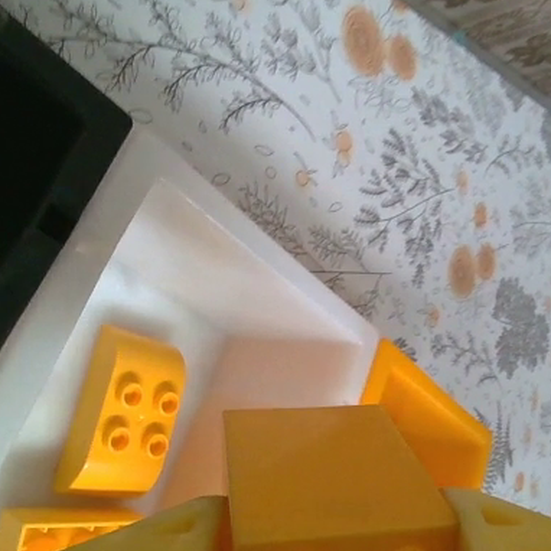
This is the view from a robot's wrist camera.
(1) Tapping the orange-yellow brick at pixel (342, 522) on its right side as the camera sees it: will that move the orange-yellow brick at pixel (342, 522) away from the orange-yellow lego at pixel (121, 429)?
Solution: no
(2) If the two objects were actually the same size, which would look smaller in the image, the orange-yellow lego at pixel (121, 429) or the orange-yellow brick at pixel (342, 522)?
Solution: the orange-yellow lego
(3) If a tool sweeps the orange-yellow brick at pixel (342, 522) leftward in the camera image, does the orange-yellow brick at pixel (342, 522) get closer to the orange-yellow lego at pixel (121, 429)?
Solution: yes
